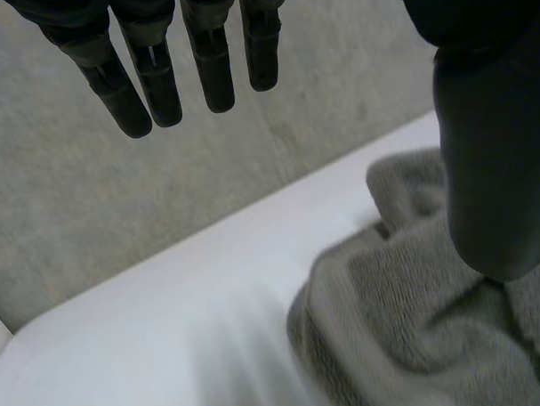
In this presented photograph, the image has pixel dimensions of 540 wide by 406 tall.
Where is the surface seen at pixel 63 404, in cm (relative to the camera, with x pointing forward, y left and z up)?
(35.1, 21.2, -20.7)

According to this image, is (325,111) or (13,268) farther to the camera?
(325,111)

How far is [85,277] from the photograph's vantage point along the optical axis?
0.63m

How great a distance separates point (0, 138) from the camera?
543 millimetres

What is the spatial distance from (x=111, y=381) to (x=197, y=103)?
455 mm

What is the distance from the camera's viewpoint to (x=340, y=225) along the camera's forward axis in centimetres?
46.5

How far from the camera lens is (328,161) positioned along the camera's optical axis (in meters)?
0.73

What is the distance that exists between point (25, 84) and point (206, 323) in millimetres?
472

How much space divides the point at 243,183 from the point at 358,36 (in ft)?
1.22

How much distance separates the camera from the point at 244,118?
0.66 meters

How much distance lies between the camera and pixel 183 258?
580 mm

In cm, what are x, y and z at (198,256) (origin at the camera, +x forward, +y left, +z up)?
(56.2, 11.5, -8.7)

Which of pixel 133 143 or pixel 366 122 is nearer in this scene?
pixel 133 143

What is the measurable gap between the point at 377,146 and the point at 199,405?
582 millimetres

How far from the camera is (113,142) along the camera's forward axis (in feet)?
1.96

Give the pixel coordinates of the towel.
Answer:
[401, 330]

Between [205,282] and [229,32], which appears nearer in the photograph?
[205,282]

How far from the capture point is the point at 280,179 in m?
0.71
